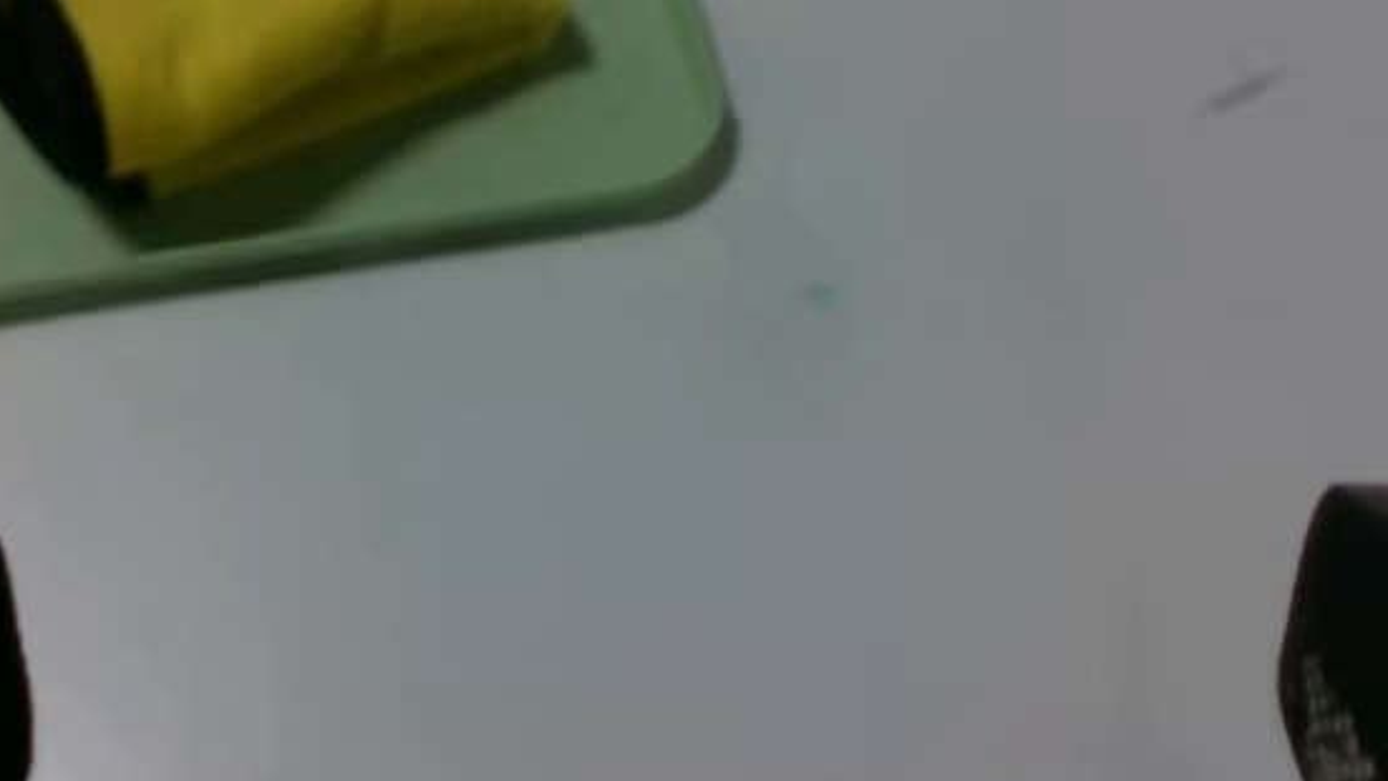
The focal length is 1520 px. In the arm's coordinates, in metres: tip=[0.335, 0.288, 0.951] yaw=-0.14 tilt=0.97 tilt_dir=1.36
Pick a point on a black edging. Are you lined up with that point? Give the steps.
Black edging: pixel (31, 56)
Spot straight below the gripper: below the picture
Offset right in the picture ~ -0.125 m
Offset up in the picture ~ 0.212 m
Picture right, in the arm's axes = (cos(yaw), sin(yaw)) = (cos(-0.14), sin(-0.14)) = (0.990, -0.140)
Picture up, in the arm's axes = (-sin(yaw), cos(yaw)) = (0.140, 0.990)
Move = offset right * picture right + offset up * picture up = -0.125 * (0.990, -0.140) + 0.212 * (0.140, 0.990) = (-0.094, 0.227) m
New position = tip + move = (0.335, 0.288) + (-0.094, 0.227) = (0.241, 0.515) m
Length of the move = sqrt((-0.094)**2 + 0.227**2) = 0.246 m
Lined up (within 0.02 m)? 0.246 >= 0.02, so no
